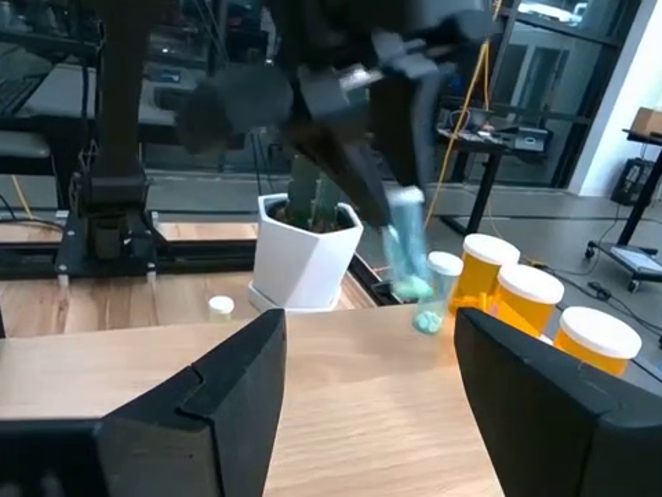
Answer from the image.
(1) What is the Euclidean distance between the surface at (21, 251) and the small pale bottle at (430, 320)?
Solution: 0.578m
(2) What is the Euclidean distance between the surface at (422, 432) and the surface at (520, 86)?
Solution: 4.630m
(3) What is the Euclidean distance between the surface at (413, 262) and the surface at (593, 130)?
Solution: 5.218m
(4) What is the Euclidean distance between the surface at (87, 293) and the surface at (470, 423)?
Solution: 0.510m
